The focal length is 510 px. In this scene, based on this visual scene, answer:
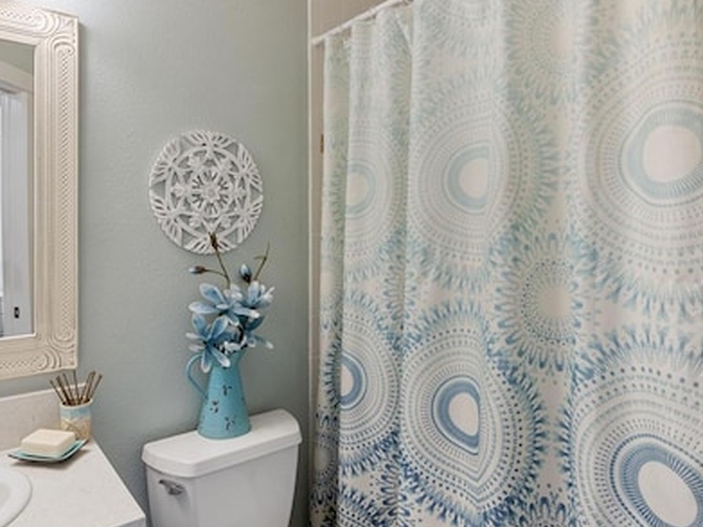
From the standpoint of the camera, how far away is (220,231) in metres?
1.55

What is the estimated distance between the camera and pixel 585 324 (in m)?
1.10

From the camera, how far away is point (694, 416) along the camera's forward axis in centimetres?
98

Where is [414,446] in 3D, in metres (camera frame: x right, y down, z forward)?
(0.16, 0.49, 1.42)

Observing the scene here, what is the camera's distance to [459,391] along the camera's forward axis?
137cm

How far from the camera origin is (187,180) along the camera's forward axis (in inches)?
57.5

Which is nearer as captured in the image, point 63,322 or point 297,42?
point 63,322

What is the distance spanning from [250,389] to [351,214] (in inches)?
25.7

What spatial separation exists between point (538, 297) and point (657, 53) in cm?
55

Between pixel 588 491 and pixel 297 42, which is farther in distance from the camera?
pixel 297 42

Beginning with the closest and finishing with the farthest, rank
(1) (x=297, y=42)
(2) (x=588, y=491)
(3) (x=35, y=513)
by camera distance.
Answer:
(3) (x=35, y=513)
(2) (x=588, y=491)
(1) (x=297, y=42)

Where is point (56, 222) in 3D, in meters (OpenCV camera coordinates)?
(-0.75, -0.11, 1.21)

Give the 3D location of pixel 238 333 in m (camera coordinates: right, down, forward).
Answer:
(-0.33, 0.20, 1.46)

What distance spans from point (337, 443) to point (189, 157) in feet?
3.51

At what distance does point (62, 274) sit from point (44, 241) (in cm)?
9

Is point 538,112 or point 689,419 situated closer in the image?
point 689,419

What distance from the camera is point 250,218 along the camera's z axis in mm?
1619

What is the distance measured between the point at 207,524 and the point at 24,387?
59 centimetres

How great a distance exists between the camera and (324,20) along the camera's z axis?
180 centimetres

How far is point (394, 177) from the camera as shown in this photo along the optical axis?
1528 mm

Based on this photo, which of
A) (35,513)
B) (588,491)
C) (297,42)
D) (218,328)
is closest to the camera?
(35,513)

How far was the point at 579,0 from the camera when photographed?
1.08 m

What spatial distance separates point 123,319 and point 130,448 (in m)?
0.36
